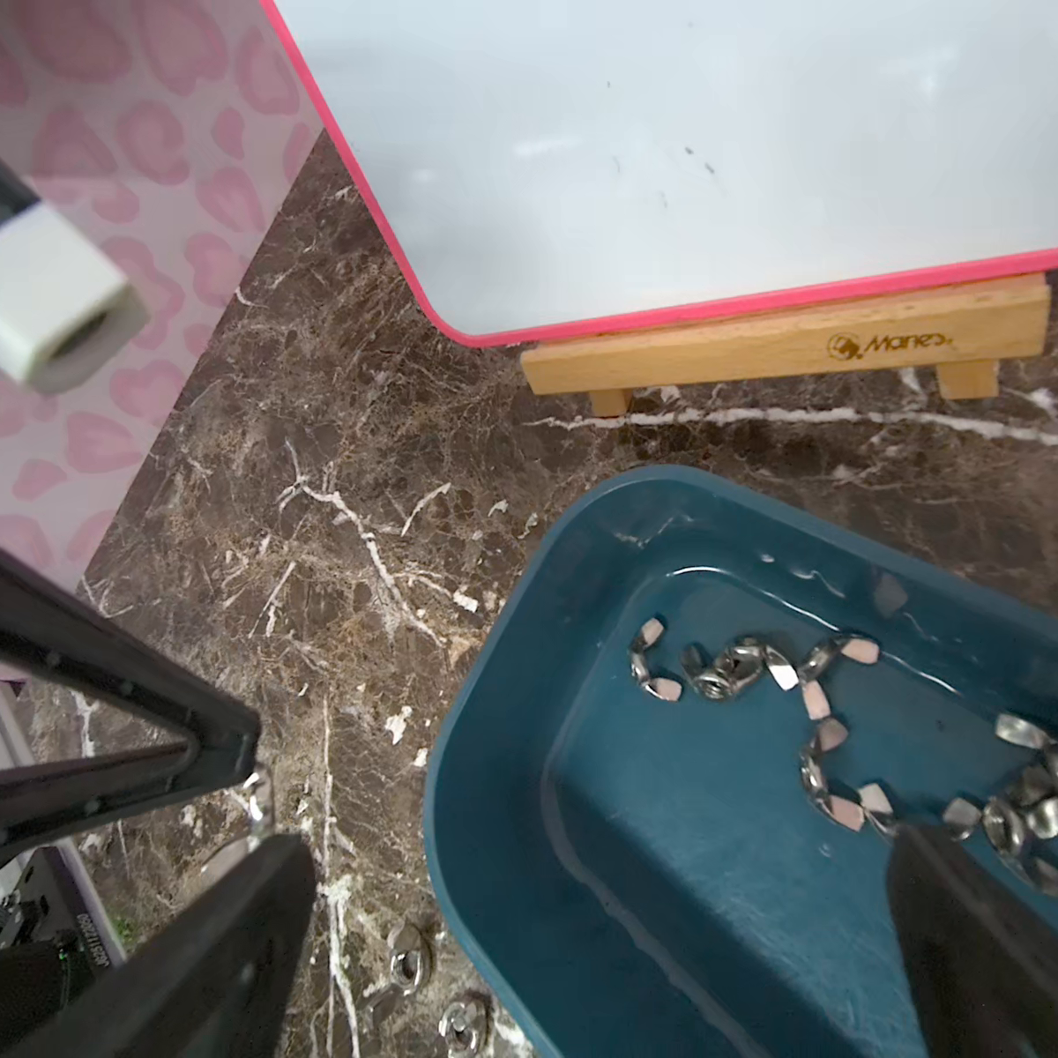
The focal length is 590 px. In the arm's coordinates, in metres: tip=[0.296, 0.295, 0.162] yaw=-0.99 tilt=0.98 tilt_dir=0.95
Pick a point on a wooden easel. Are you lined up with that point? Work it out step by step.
Wooden easel: pixel (786, 353)
Where the gripper would land, going straight down: (780, 842)
Offset right in the image ≈ 0.031 m
Offset up in the image ≈ 0.151 m
Image right, in the arm's axes = (cos(yaw), sin(yaw)) = (cos(-0.99), sin(-0.99)) = (0.549, -0.836)
Image up, in the arm's axes = (-sin(yaw), cos(yaw)) = (0.836, 0.549)
Move = offset right * image right + offset up * image up = 0.031 * (0.549, -0.836) + 0.151 * (0.836, 0.549) = (0.143, 0.057) m
Target = tip + move = (0.296, 0.295) + (0.143, 0.057) = (0.439, 0.352) m
Distance to move = sqrt(0.143^2 + 0.057^2) = 0.154 m
Lined up (within 0.02 m)? 0.154 >= 0.02, so no
